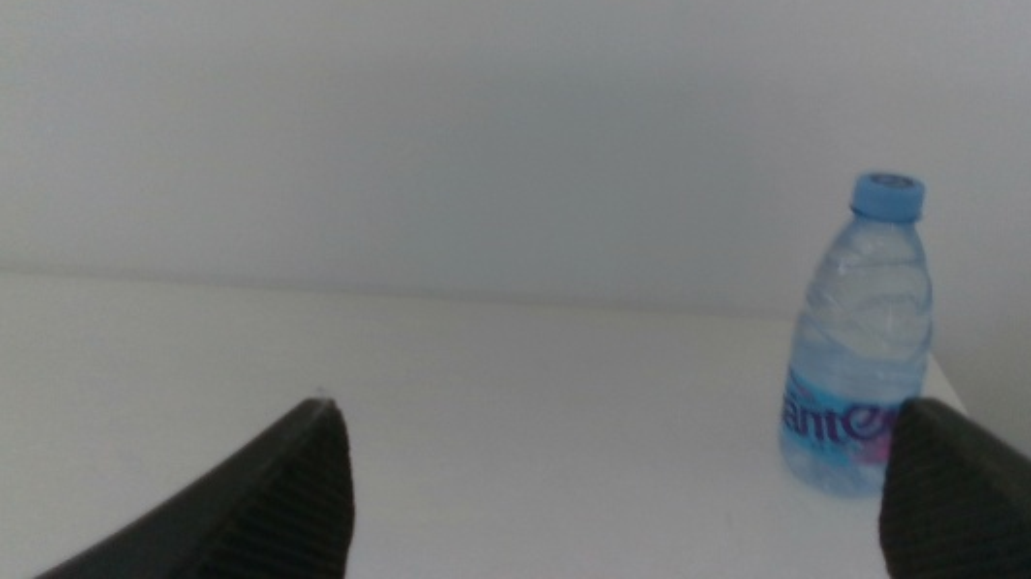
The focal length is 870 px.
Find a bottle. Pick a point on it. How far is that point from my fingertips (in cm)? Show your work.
Where the fingertips would meet: pixel (615, 470), depth ≈ 11.9 cm
Bottle: pixel (859, 341), depth ≈ 41.8 cm
Ahead = object depth - fingertip depth = 41.8 - 11.9 = 29.9 cm
Right of the fingertips ≈ 13.5 cm
Down from the fingertips ≈ 1.9 cm
Distance = √(ahead² + right² + down²) = √(29.9² + 13.5² + 1.9²) = 32.9 cm
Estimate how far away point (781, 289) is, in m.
0.625
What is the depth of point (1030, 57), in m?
0.554
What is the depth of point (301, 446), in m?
0.101
